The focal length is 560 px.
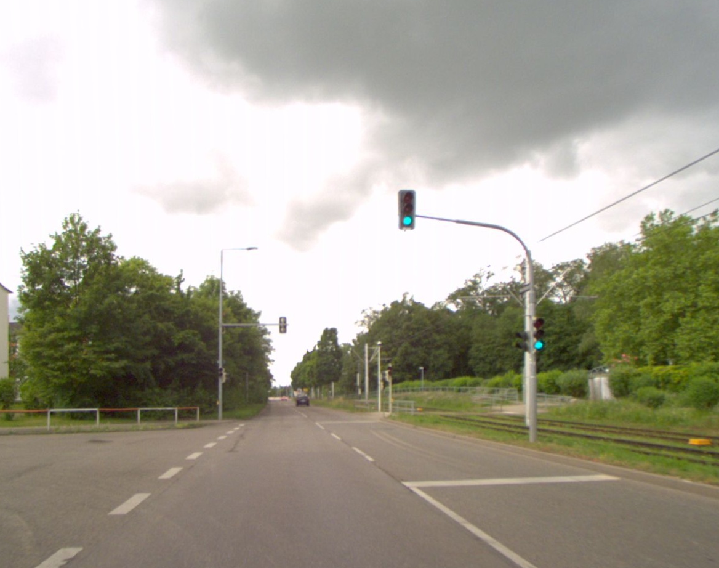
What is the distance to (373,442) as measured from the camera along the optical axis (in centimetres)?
1772

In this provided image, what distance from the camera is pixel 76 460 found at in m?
12.9

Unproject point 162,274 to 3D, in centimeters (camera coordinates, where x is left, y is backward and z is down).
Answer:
(1325, -3672, -59)

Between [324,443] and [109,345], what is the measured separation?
16.2m

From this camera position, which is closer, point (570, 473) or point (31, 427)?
point (570, 473)

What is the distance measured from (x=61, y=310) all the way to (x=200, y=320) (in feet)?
33.0

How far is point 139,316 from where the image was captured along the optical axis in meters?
33.6

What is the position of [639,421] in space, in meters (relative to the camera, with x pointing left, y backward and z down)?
(-11.92, -25.28, 6.09)

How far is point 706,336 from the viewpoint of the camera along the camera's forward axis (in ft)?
202

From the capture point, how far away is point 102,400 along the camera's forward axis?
106ft

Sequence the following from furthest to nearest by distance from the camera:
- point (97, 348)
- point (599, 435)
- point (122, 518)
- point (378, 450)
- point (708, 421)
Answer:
point (97, 348), point (708, 421), point (599, 435), point (378, 450), point (122, 518)

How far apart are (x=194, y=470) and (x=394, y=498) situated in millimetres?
5125

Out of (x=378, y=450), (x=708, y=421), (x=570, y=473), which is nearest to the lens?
(x=570, y=473)

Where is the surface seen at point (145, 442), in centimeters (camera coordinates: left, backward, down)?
(751, -1807, 540)

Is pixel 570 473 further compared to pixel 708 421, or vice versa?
pixel 708 421

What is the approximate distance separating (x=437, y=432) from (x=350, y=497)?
12013mm

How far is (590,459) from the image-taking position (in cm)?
1123

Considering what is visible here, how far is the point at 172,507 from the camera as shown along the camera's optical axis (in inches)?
297

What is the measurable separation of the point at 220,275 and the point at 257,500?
4321cm

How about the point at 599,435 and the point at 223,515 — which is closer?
the point at 223,515

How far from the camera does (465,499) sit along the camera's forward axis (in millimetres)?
8205

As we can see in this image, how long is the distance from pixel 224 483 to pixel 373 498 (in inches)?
122

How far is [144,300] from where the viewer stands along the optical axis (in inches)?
1297
